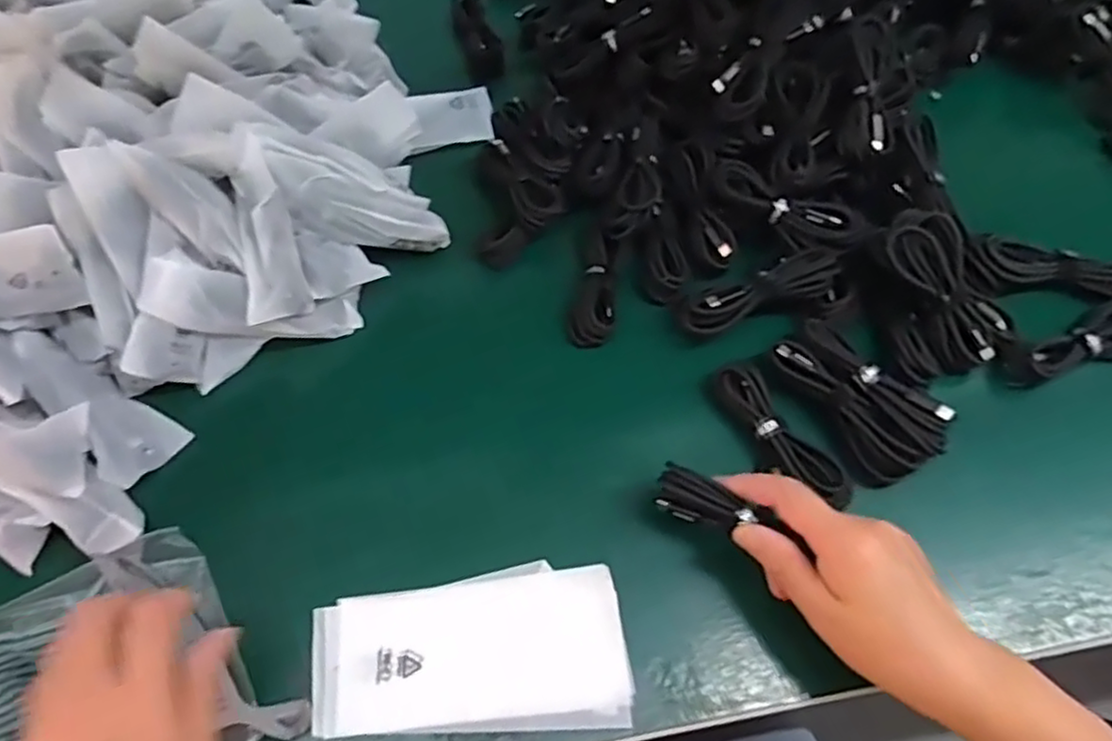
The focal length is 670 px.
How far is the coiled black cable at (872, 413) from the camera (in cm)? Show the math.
Endpoints: (808, 320), (923, 466)
Real size ~ 12.1 cm
Apparent size = sqrt((923 - 808)**2 + (466 - 320)**2) = 186 px
Depth = focal length * real size / apparent size = 670 * 12.1 / 186 = 43.6 cm
